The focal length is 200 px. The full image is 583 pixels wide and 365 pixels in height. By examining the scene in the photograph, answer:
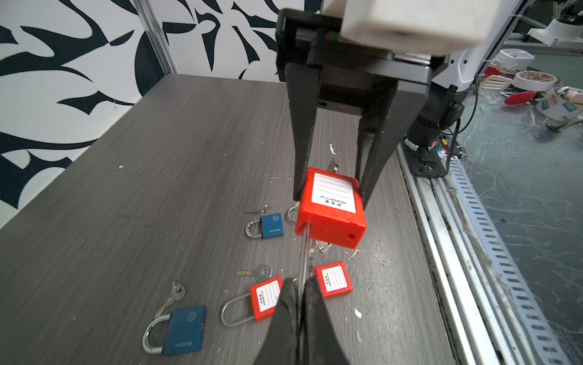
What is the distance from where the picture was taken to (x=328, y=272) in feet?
0.96

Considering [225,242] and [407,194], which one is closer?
[225,242]

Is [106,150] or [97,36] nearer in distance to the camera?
[106,150]

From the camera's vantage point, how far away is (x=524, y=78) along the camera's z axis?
2.120ft

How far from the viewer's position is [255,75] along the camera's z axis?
73.6cm

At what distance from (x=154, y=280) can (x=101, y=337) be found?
0.07m

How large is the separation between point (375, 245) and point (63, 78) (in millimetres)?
709

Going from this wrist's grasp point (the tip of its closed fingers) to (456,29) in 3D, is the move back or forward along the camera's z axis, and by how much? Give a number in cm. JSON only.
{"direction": "back", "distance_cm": 3.9}

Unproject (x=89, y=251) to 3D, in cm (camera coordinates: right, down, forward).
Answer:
(-33.2, 11.4, 32.1)

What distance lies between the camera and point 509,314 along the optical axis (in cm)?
28.1

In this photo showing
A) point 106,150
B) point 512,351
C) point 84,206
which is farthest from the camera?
point 106,150

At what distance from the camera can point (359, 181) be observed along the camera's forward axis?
144 mm

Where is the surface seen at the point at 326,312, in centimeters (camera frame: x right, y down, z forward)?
(1.0, 4.6, 7.2)

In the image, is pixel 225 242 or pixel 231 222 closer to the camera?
pixel 225 242

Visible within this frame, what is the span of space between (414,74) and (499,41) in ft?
1.31

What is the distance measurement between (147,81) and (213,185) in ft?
1.64

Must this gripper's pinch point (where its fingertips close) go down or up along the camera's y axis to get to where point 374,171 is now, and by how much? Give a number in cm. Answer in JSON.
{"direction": "up", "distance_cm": 5.2}

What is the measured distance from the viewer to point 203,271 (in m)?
0.31

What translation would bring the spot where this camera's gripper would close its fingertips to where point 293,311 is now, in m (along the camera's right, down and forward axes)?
(-0.001, -0.006, -0.022)

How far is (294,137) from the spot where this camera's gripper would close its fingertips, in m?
0.08

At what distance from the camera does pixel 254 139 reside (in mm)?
499

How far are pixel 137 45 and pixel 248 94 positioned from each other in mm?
354

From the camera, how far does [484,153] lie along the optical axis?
48.2cm

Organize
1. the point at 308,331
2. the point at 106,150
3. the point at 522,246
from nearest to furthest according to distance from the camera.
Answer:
the point at 308,331 → the point at 522,246 → the point at 106,150

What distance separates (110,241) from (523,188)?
30.64 inches

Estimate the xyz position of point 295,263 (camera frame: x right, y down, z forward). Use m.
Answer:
(-0.006, 0.131, 0.319)

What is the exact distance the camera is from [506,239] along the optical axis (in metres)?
0.35
